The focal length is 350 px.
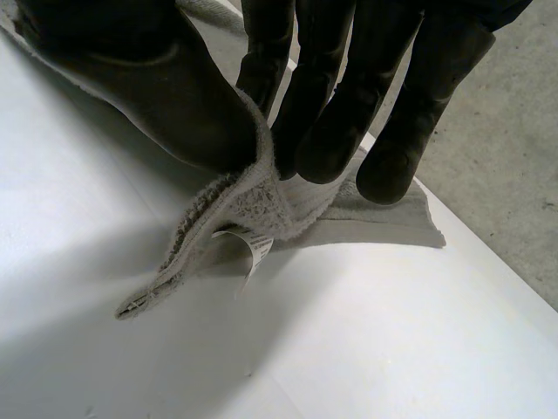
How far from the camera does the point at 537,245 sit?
0.544 metres

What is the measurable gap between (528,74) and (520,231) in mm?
244

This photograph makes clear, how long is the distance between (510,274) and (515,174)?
0.159m

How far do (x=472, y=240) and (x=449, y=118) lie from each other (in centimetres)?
20.8

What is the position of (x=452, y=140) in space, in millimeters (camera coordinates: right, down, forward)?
(302, -114, 584)

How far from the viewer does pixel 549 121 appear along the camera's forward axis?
1.670ft

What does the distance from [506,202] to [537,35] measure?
25.2 cm

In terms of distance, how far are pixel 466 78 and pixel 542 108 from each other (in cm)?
11.7

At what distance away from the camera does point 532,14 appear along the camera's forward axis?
499 mm

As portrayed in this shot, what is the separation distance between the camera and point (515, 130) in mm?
533

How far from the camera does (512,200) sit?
552mm

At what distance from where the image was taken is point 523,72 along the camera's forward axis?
0.516m

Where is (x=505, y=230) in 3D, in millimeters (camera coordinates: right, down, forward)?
(381, 39, 565)

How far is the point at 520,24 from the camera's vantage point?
19.99 inches

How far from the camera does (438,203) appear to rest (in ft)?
1.916

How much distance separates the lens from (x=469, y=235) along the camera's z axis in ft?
1.806

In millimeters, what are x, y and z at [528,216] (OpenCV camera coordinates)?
(404, 17, 544)

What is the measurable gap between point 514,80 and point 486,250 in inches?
10.53
